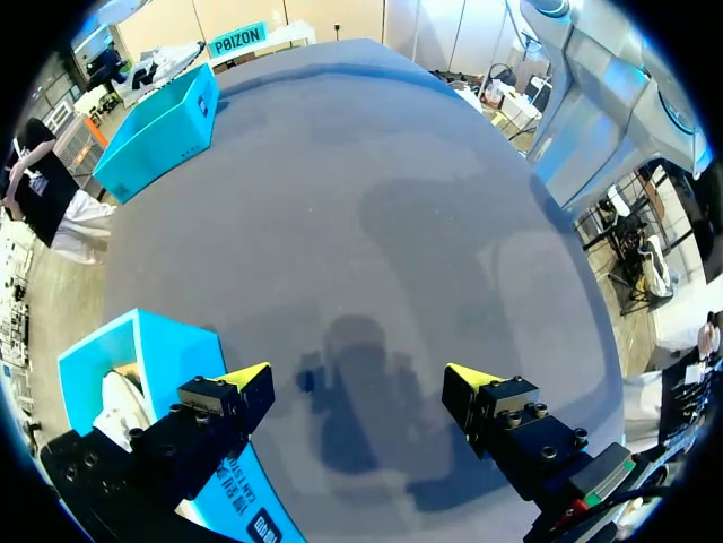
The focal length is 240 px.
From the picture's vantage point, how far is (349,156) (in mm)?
367

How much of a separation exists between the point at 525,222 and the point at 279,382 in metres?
0.443

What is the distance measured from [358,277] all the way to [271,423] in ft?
0.702

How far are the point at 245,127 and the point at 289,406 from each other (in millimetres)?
545

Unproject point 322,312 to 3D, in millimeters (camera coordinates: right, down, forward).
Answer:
(-44, 43, 282)

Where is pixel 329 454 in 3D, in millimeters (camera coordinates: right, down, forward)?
(-36, 209, 224)

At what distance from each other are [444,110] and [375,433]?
626 mm

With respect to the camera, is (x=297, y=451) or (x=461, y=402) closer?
(x=461, y=402)

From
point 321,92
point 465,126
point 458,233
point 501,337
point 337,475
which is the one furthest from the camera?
point 321,92

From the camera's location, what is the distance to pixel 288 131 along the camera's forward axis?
397mm

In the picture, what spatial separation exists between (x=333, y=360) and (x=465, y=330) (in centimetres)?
16.6

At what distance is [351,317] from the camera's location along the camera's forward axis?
28.1 cm

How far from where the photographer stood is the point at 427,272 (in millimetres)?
299

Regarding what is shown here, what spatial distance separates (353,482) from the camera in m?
0.210

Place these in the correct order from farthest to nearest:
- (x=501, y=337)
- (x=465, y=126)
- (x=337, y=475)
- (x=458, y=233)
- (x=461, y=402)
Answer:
1. (x=465, y=126)
2. (x=458, y=233)
3. (x=501, y=337)
4. (x=337, y=475)
5. (x=461, y=402)

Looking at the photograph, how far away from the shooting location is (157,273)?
0.985ft

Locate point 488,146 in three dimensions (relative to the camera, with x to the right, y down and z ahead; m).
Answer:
(0.268, -0.271, 0.389)

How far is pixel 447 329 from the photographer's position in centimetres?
27.4

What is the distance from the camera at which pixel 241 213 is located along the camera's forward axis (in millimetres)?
332

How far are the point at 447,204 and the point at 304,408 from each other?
1.126 ft

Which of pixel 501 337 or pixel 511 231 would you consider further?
pixel 511 231

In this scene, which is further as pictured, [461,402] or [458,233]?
[458,233]

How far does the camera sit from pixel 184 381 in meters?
0.169
